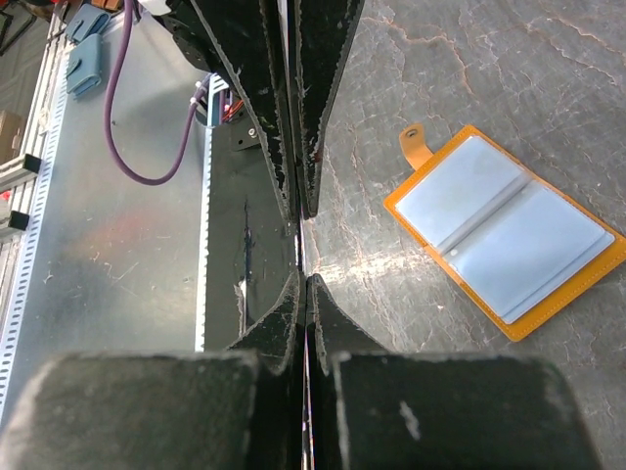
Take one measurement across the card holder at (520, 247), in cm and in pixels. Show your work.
True size: about 15.7 cm
Edge pixels: (437, 153), (575, 297)
Apparent size = sqrt((575 - 437)^2 + (297 - 153)^2) = 199 px
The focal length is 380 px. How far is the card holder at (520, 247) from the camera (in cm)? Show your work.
Distance = focal length * true size / apparent size = 380 * 15.7 / 199 = 30.0 cm
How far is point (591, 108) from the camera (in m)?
0.302
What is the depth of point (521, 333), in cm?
27.4
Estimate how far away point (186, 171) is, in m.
0.494
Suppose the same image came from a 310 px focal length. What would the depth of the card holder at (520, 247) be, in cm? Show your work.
Distance = focal length * true size / apparent size = 310 * 15.7 / 199 = 24.5 cm
